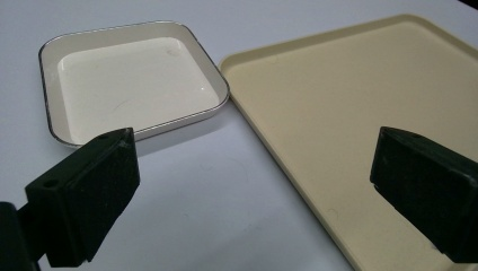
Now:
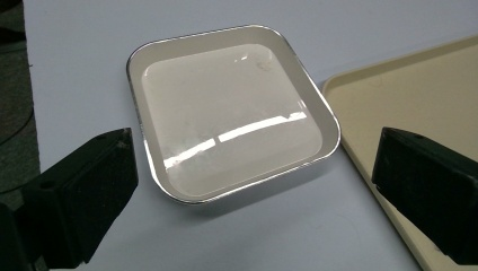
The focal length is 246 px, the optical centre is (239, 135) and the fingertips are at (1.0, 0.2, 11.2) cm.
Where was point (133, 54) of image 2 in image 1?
[46, 44]
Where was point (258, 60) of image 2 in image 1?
[169, 48]
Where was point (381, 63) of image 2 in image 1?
[275, 45]
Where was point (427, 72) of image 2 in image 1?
[319, 52]
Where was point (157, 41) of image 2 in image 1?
[71, 33]
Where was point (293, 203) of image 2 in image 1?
[188, 151]
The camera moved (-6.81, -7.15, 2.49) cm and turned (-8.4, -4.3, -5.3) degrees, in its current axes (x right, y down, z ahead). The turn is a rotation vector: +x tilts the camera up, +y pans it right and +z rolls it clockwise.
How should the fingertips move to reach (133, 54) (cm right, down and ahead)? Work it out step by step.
In image 1: (46, 44)
Lens distortion: small
Corrected for the turn = (46, 44) rotated by (8.4, 4.3, 5.3) degrees = (73, -11)
Shift in y = -11 − 54 = -65 px
Pixels from centre = -11 − 135 = -146 px
Depth = (focal length × move down − pixels from centre × move ahead) / shift = (246 × (-7.15) − (-146) × 2.49) / (-65) = (-1758.9 − (-363.54)) / (-65) = -1395.36 / (-65) = 21.5 cm
Right of the camera = (x − centre x) × depth / focal length = (133 − 239) × 21.5 / 246 = -9.3 cm
Down from the camera = (y − centre y) × depth / focal length = (54 − 135) × 21.5 / 246 = -7.1 cm
From the fingertips = (right, down, depth) − fingertips = (-9.3, -7.1, 21.5) − (1.0, 0.2, 11.2) = (-10.3, -7.3, 10.3) cm
Would closing now pinch that exact spot? no
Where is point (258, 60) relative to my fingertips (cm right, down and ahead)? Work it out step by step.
In image 1: (169, 48)
Lens distortion: small
Corrected for the turn = (169, 48) rotated by (8.4, 4.3, 5.3) degrees = (195, 1)
Shift in x = 195 − 258 = -63 px
Pixels from centre = 195 − 239 = -44 px
Depth = (focal length × move right − pixels from centre × move ahead) / shift = (246 × (-6.81) − (-44) × 2.49) / (-63) = (-1675.26 − (-109.56)) / (-63) = -1565.7 / (-63) = 24.9 cm
Right of the camera = (x − centre x) × depth / focal length = (258 − 239) × 24.9 / 246 = 1.9 cm
Down from the camera = (y − centre y) × depth / focal length = (60 − 135) × 24.9 / 246 = -7.6 cm
From the fingertips = (right, down, depth) − fingertips = (1.9, -7.6, 24.9) − (1.0, 0.2, 11.2) = (0.9, -7.8, 13.7) cm
Would closing now pinch that exact spot? no
